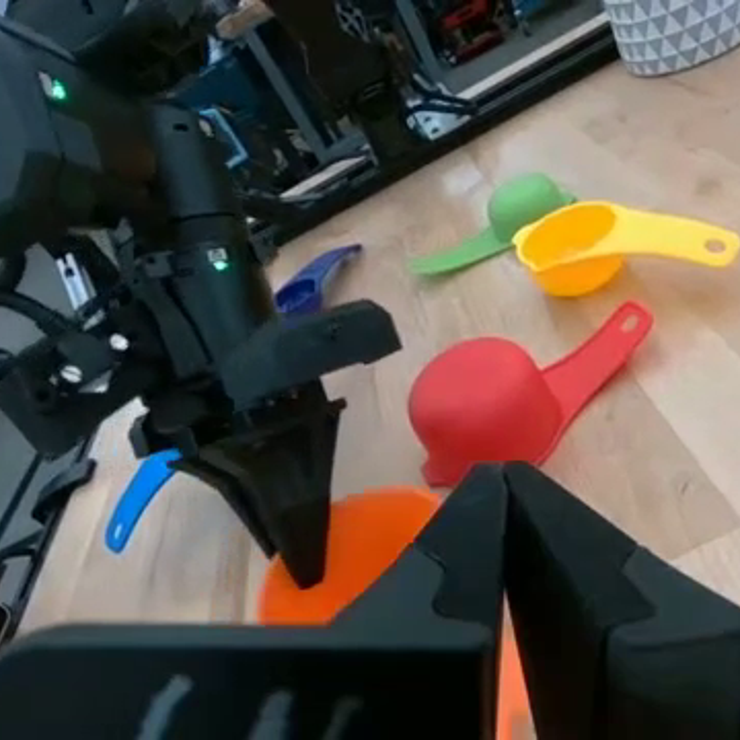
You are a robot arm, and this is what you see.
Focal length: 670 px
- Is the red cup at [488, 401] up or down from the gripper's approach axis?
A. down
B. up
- A. down
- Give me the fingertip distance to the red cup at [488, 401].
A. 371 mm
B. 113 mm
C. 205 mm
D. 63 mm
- C. 205 mm
